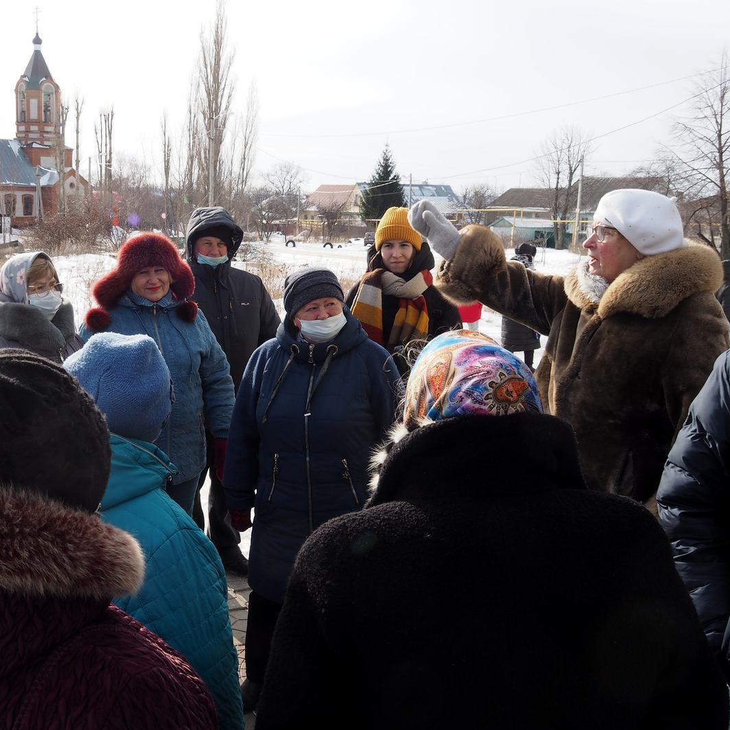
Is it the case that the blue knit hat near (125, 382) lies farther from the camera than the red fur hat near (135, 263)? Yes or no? No
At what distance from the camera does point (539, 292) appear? Around 2.85m
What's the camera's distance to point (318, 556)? Around 1.49m
